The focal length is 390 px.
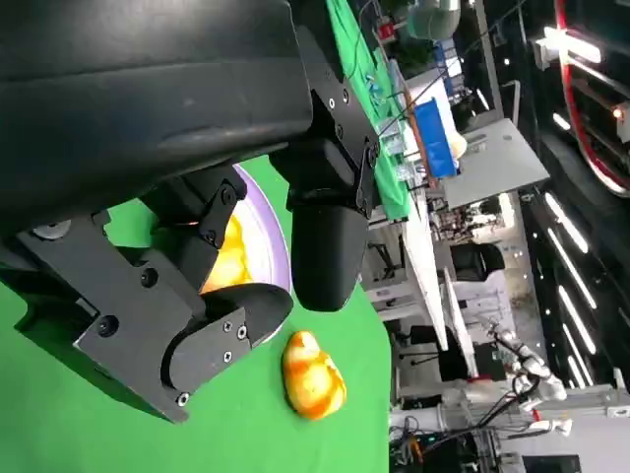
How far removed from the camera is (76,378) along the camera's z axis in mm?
228

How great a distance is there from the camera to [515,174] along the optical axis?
1465 mm

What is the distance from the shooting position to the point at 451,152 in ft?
3.706

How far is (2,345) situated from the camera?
19.9cm

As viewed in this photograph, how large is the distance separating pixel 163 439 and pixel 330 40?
844 mm

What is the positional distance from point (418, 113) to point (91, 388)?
107.0cm

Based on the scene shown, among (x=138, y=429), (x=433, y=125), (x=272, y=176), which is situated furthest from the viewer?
(x=433, y=125)

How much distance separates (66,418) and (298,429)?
274 mm

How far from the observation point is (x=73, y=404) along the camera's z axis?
0.223 metres

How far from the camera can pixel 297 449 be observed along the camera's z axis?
0.421 meters

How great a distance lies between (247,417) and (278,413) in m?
0.056

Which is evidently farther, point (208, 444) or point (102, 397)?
point (208, 444)

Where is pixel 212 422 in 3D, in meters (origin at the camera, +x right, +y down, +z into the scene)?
(-0.089, 0.153, 0.319)

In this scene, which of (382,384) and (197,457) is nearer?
(197,457)

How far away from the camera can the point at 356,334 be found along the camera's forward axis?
0.699 meters

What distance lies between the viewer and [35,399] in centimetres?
20.7

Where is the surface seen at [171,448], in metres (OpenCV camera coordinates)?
(-0.107, 0.152, 0.276)

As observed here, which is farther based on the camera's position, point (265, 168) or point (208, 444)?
point (265, 168)

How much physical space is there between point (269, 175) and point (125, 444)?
382 mm

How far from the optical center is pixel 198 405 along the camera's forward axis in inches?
12.19

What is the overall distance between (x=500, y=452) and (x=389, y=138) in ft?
6.672

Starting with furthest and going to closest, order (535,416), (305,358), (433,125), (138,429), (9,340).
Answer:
(535,416) → (433,125) → (305,358) → (138,429) → (9,340)

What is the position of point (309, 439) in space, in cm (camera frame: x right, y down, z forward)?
(-1.2, 23.5, 44.9)
